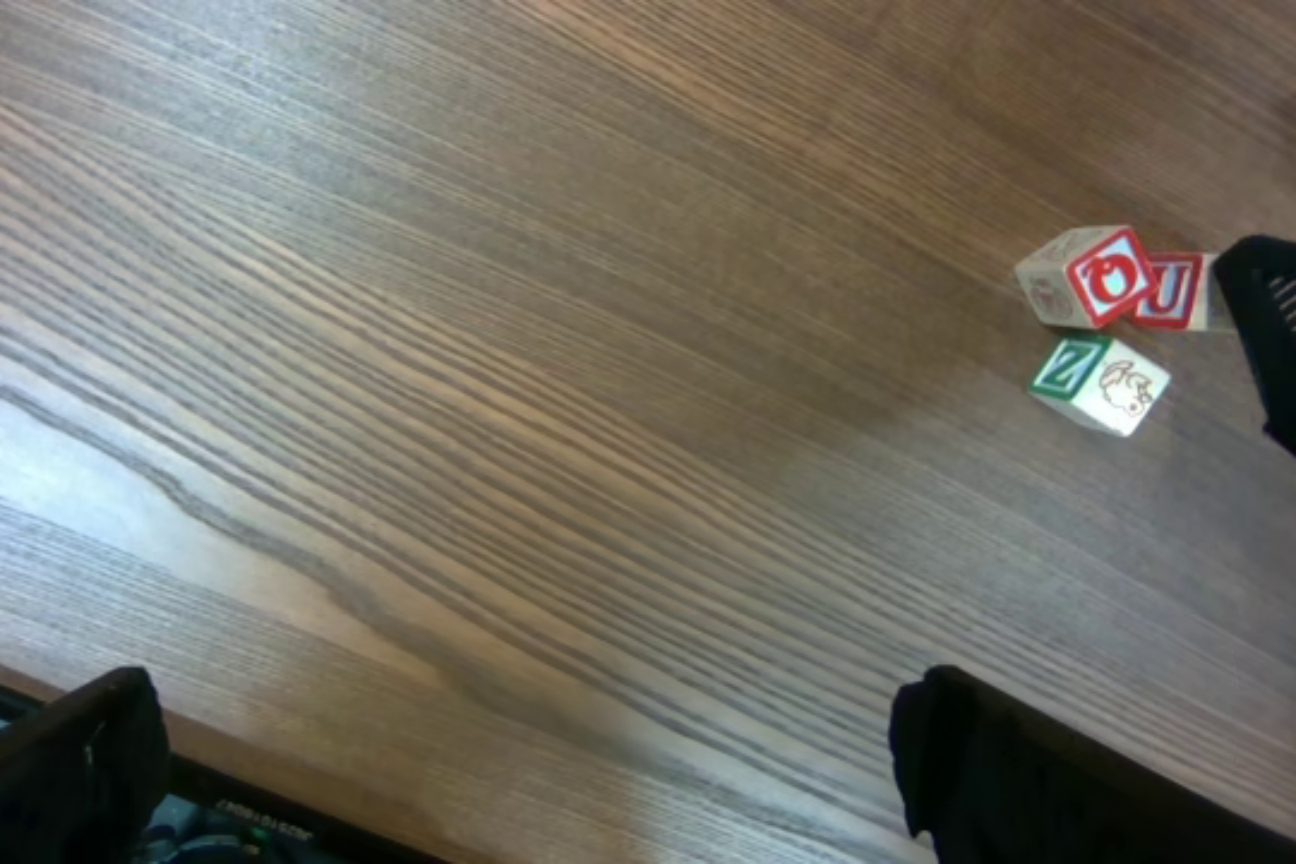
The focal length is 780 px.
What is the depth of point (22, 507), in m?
0.33
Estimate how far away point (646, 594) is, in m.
0.35
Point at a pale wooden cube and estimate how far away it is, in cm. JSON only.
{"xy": [1102, 382], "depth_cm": 30.7}
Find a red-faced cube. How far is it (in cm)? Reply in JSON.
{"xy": [1086, 277], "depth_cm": 29.9}
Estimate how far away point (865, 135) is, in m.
0.31
